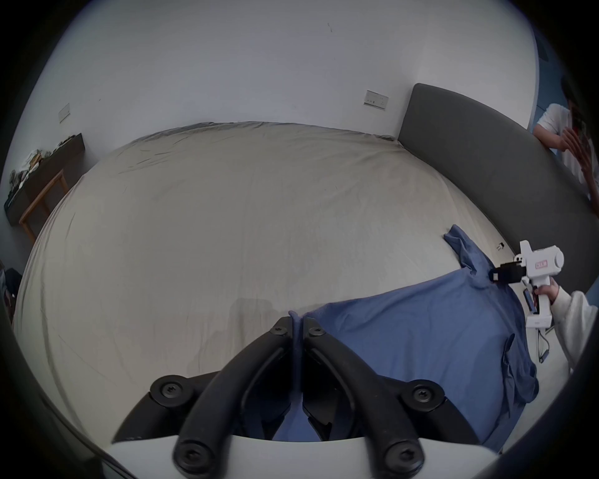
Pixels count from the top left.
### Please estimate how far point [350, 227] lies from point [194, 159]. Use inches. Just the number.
20.2

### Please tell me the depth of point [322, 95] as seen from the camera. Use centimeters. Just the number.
79.1

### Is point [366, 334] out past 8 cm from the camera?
yes

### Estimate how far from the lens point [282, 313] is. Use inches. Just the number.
8.0

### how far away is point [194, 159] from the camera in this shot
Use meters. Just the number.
0.464

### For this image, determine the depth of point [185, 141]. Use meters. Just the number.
0.589

